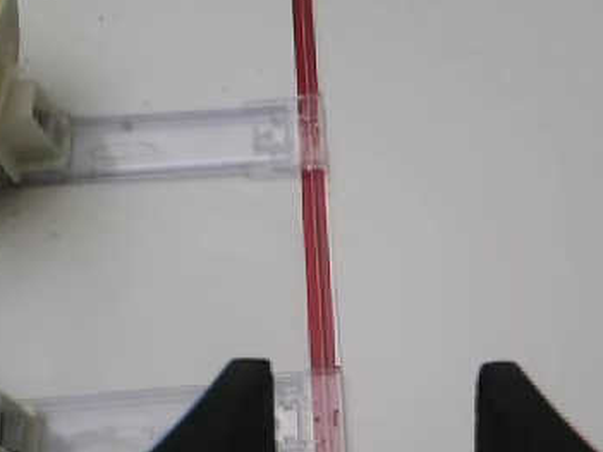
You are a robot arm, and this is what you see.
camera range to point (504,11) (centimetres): 40.5
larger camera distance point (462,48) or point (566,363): point (462,48)
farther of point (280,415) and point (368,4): point (368,4)
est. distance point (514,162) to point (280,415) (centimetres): 15.0
